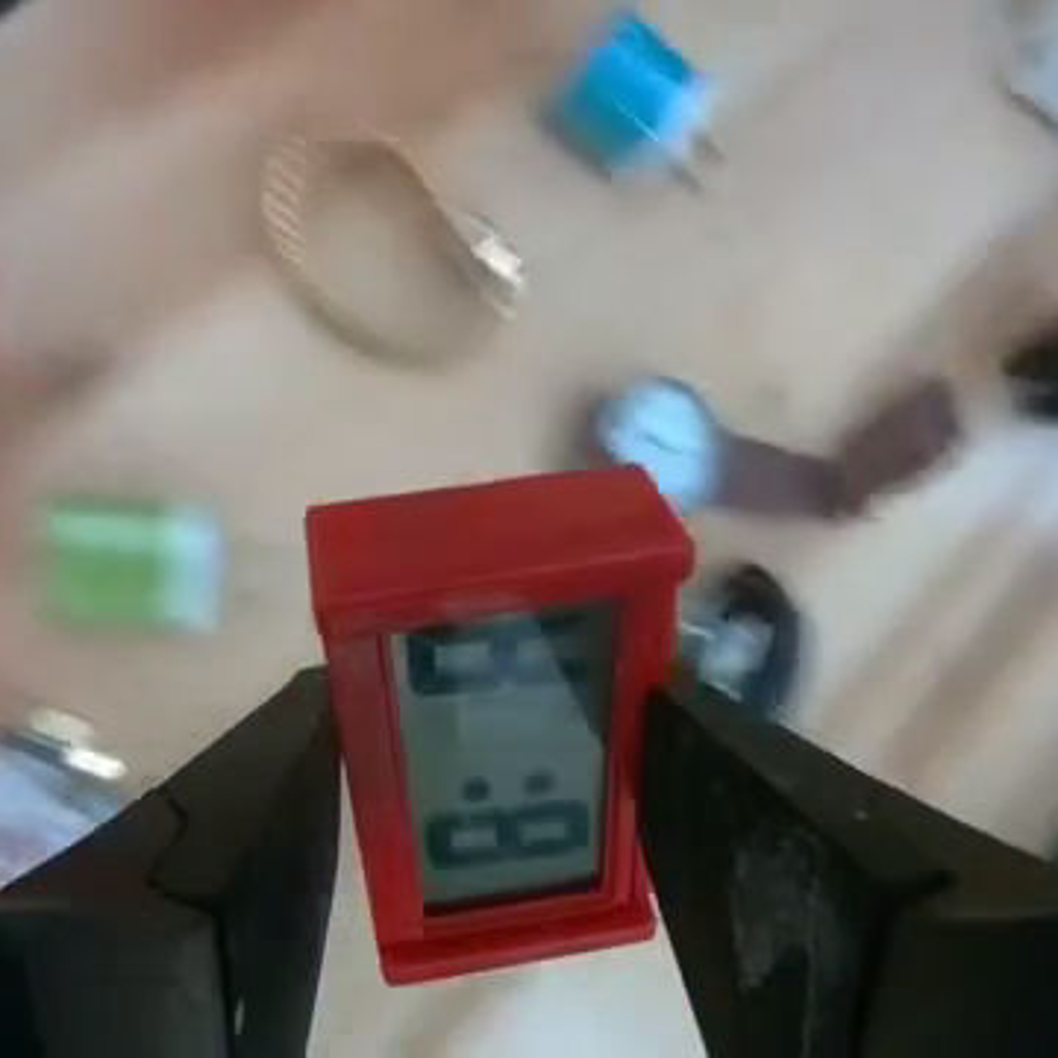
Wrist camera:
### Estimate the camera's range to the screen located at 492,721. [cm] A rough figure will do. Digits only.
9

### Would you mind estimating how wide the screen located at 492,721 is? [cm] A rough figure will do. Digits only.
2

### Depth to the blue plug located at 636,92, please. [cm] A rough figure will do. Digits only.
26

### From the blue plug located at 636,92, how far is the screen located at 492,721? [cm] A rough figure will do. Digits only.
22

